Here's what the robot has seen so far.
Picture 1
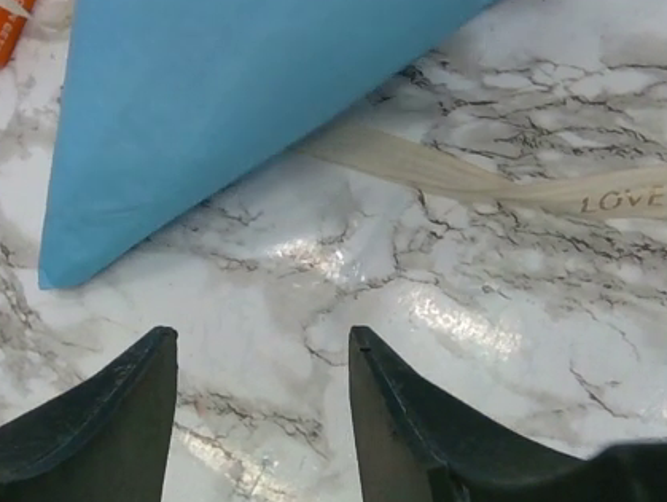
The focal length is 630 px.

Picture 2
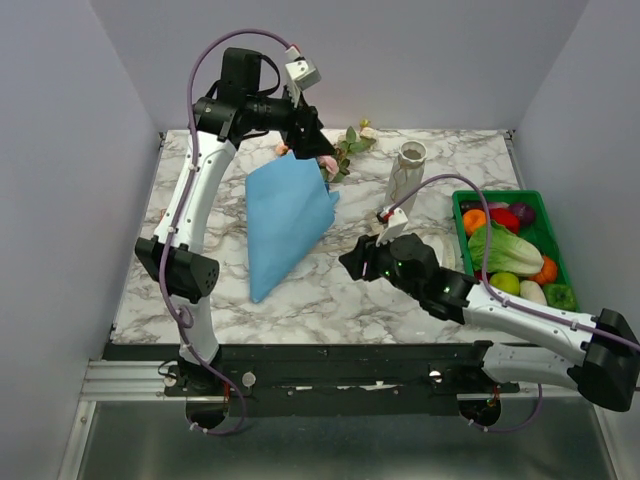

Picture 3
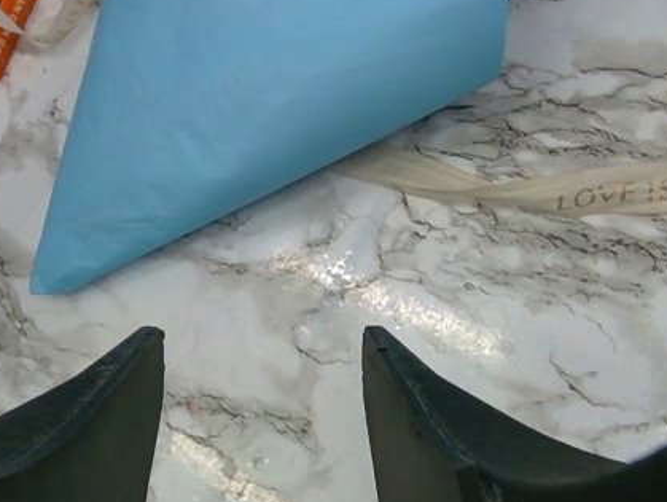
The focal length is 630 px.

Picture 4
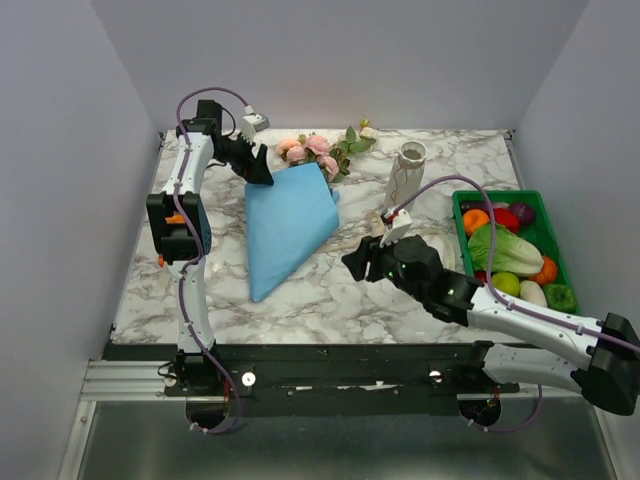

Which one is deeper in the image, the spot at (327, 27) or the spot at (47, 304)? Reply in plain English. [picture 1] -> Of the spot at (47, 304) and the spot at (327, 27), the one farther from the camera is the spot at (47, 304).
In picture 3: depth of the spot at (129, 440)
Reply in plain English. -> The depth of the spot at (129, 440) is 11.3 cm.
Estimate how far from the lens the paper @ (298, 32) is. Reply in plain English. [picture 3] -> Along the camera's viewing axis, the paper @ (298, 32) is 30.1 cm out.
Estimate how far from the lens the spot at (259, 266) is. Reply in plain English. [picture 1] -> Seen from the camera, the spot at (259, 266) lies at a depth of 34.4 cm.
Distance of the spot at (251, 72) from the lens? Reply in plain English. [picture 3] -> The photo places the spot at (251, 72) at a depth of 30.9 cm.
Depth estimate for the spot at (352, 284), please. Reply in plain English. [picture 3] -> The spot at (352, 284) lies at roughly 33.1 cm from the camera.
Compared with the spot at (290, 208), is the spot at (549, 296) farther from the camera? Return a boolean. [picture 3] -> false
